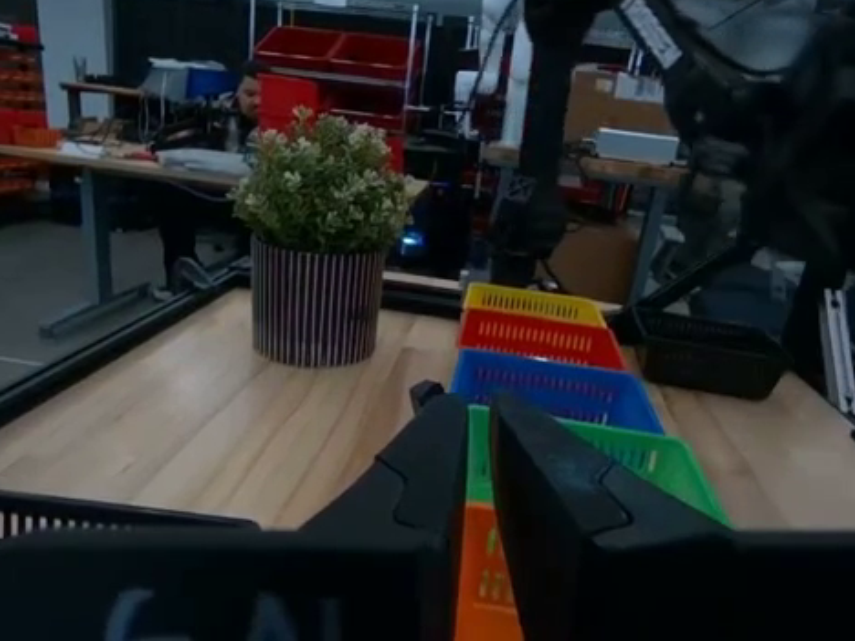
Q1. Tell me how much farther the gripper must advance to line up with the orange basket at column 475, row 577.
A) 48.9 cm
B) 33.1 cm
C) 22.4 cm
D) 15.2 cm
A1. D)

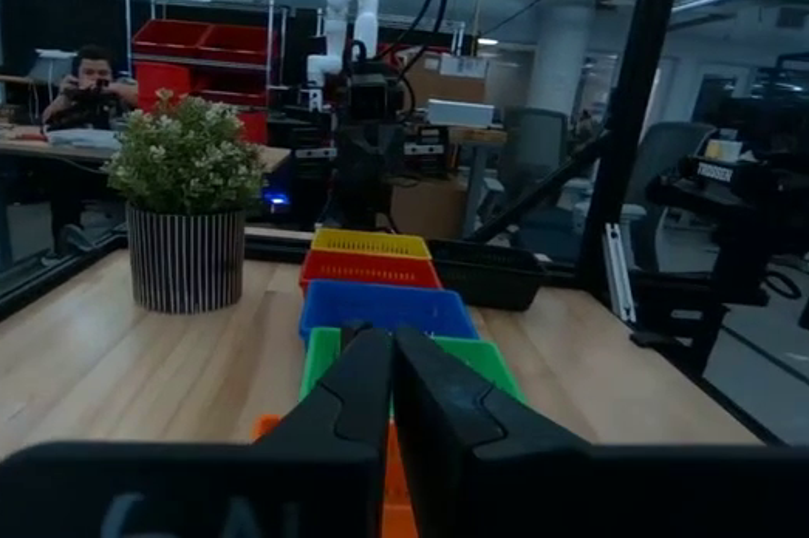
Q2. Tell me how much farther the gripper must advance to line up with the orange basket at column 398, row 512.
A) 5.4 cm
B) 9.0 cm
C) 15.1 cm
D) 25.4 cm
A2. C)

